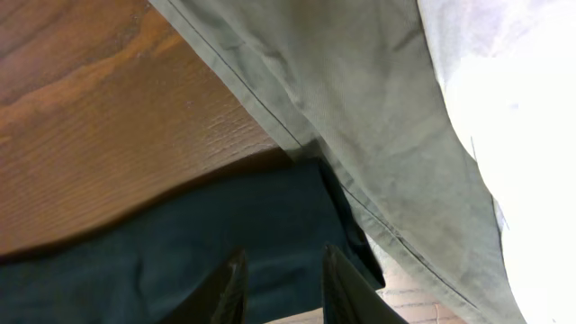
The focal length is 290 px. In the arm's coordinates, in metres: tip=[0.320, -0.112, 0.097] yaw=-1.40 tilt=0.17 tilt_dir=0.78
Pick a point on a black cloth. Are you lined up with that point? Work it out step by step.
Black cloth: at (119, 279)
Where the gripper would land: (301, 168)
Error right in the picture ≈ -0.154 m
Error up in the picture ≈ -0.107 m
Picture right, in the arm's axes = (cos(yaw), sin(yaw)) = (cos(-1.40), sin(-1.40)) = (0.170, -0.985)
Picture up, in the arm's axes = (-sin(yaw), cos(yaw)) = (0.985, 0.170)
Move = error right × picture right + error up × picture up = -0.154 × (0.170, -0.985) + (-0.107) × (0.985, 0.170) = (-0.132, 0.133) m
New position = tip + move = (0.320, -0.112) + (-0.132, 0.133) = (0.188, 0.021) m
Length of the move = √((-0.132)² + 0.133²) = 0.187 m
Lined up (within 0.02 m)? 0.187 ≥ 0.02, so no
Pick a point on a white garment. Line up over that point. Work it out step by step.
White garment: at (502, 40)
Where the gripper would land: (301, 168)
Error right in the picture ≈ 0.101 m
Error up in the picture ≈ 0.077 m
Picture right, in the arm's axes = (cos(yaw), sin(yaw)) = (cos(-1.40), sin(-1.40)) = (0.170, -0.985)
Picture up, in the arm's axes = (-sin(yaw), cos(yaw)) = (0.985, 0.170)
Move = error right × picture right + error up × picture up = 0.101 × (0.170, -0.985) + 0.077 × (0.985, 0.170) = (0.093, -0.086) m
New position = tip + move = (0.320, -0.112) + (0.093, -0.086) = (0.413, -0.198) m
Length of the move = √(0.093² + (-0.086)²) = 0.127 m
Lined up before moving (within 0.02 m)? 0.127 ≥ 0.02, so no
